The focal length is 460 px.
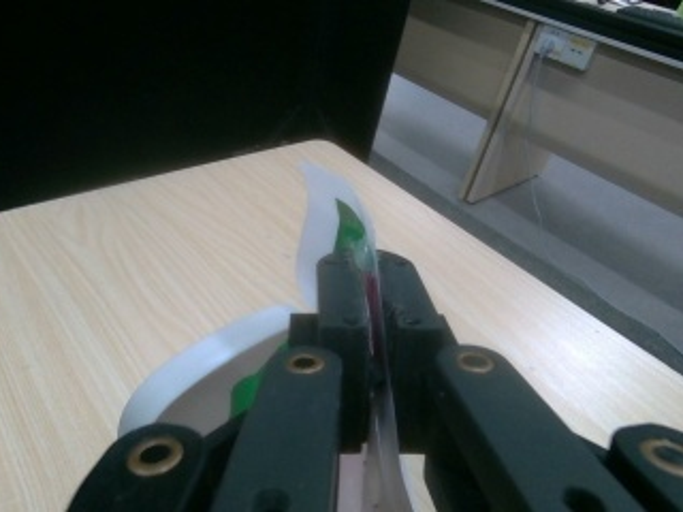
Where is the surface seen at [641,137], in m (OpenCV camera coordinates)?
(0.958, -0.379, 1.530)

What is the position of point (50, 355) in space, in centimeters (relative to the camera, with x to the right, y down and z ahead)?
(-20.6, 7.0, 31.4)

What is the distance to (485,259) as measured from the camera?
1.675 feet

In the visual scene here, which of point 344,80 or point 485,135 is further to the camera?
point 485,135

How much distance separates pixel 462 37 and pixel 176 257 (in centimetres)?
170.9

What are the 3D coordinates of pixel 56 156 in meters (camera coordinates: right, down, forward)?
(-0.604, -0.211, 0.946)

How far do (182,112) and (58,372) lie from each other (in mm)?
940

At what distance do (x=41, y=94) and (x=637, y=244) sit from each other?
7.234 feet

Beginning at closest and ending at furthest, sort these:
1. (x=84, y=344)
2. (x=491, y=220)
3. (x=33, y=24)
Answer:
(x=84, y=344) < (x=33, y=24) < (x=491, y=220)

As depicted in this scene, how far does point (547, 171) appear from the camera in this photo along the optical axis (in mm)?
2416

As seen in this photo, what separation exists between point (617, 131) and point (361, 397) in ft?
5.881

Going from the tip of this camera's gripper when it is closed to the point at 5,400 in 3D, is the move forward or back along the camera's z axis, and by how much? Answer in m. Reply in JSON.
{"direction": "forward", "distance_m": 0.171}

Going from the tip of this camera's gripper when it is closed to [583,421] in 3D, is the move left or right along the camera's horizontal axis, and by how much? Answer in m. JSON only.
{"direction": "right", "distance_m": 0.184}

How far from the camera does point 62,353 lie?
31.7cm

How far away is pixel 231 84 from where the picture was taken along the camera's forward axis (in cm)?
117.8

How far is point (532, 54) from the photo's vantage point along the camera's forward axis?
5.290 ft

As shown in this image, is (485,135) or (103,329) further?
(485,135)

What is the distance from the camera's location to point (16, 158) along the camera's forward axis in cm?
88.9

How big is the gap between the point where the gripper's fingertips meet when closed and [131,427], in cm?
6.9

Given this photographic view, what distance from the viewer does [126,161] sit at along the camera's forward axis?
1.077m

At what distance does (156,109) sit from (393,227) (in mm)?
794

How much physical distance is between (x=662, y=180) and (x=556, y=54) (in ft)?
1.750

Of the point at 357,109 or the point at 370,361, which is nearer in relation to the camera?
the point at 370,361

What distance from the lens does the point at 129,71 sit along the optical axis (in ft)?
3.165

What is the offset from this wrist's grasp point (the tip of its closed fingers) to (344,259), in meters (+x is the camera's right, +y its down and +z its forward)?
(-0.002, -0.008, 0.003)

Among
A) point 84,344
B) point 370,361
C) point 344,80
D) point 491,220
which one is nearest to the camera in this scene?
point 370,361

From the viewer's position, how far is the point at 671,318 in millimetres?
1700
